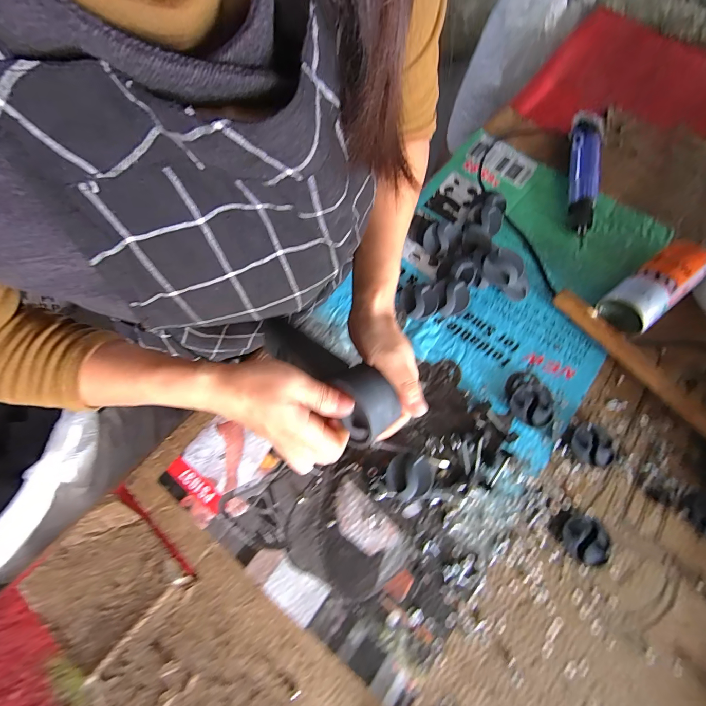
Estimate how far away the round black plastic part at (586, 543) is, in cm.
40.7
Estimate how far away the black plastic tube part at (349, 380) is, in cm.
32.2
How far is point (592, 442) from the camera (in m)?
0.432
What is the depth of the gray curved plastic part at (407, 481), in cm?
42.1
